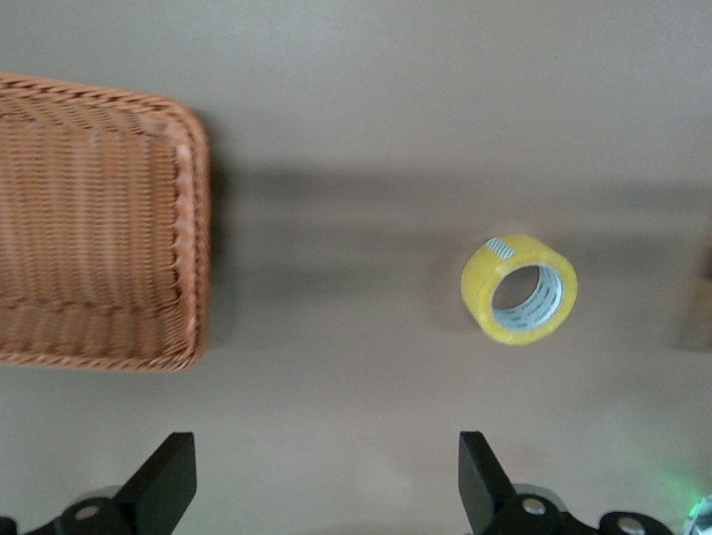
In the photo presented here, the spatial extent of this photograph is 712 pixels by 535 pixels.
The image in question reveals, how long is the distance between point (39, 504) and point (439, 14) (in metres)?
0.695

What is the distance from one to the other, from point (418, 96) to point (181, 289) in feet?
0.965

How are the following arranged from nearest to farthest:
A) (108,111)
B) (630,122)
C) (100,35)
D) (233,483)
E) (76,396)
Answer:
(108,111) < (100,35) < (630,122) < (76,396) < (233,483)

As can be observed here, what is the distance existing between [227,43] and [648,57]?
0.388 m

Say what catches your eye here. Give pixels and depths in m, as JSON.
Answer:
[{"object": "tape", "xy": [520, 288], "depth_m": 0.504}]

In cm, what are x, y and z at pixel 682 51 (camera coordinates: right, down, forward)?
(31.1, -20.6, 42.4)

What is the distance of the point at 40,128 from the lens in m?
0.378

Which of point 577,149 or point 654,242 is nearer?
point 577,149

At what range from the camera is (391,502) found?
1.989 ft

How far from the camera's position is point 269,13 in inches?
14.57

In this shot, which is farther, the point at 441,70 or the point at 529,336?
the point at 529,336

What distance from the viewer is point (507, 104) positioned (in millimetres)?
423

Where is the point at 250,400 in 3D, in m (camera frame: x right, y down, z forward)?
(-0.122, 0.154, 0.513)

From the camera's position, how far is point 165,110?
335 millimetres

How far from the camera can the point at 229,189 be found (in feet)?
1.375

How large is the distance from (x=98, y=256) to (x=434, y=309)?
0.348m

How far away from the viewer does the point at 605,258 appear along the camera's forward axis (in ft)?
1.643

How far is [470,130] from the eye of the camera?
1.404 ft
